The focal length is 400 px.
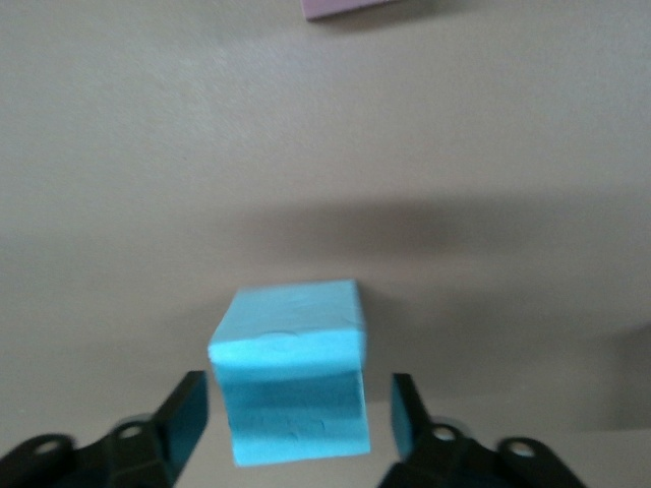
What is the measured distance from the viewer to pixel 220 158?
20.3cm

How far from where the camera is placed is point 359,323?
16.9cm

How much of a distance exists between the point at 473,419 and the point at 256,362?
0.147 meters

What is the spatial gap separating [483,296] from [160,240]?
0.590ft

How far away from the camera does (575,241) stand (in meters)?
0.209

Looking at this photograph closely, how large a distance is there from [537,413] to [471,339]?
6.4cm

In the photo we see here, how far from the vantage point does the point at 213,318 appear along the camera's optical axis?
223mm

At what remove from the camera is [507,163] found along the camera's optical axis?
7.90 inches

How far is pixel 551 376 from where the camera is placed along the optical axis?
0.743 ft

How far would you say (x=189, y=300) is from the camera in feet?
0.724

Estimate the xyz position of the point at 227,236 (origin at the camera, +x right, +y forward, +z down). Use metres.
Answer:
(-0.054, 0.212, -0.005)

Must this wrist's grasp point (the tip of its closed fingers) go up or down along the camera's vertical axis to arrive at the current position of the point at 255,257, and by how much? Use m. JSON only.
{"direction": "up", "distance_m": 0.053}

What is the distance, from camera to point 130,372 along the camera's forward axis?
231 millimetres

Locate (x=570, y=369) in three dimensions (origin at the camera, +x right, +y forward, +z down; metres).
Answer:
(0.140, 0.225, 0.072)

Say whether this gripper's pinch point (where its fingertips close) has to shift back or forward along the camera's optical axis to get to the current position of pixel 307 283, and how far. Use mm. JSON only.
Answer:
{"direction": "forward", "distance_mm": 53}

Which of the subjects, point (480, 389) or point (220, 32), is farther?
point (480, 389)

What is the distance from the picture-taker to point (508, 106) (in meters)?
0.195

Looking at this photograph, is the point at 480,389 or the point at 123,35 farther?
the point at 480,389

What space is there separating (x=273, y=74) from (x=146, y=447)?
166mm

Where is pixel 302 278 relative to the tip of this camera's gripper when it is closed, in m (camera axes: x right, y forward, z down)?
(-0.003, 0.053, -0.042)

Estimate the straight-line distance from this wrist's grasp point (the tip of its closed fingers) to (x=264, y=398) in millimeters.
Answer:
17

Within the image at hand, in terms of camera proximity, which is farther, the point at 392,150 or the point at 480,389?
the point at 480,389

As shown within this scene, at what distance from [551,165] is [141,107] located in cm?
21.1

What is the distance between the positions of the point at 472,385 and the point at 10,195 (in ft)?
0.910

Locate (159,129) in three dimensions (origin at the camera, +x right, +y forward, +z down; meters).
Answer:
(-0.086, 0.200, -0.059)
